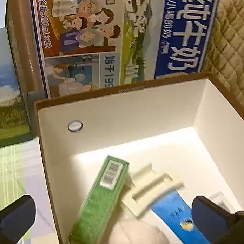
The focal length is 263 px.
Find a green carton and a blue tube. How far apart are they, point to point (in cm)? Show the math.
Green carton: at (100, 204), depth ≈ 28.0 cm
Blue tube: at (180, 225), depth ≈ 31.3 cm
Gap across the image ≈ 10.7 cm
Depth gap = 31.3 - 28.0 = 3.3 cm
Total distance = √(gap across the image² + depth gap²) = √(10.7² + 3.3²) = 11.2 cm
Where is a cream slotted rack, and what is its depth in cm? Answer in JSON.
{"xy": [152, 190], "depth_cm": 32.7}
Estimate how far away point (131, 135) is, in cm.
39.4
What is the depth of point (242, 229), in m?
0.082
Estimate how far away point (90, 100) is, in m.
0.318
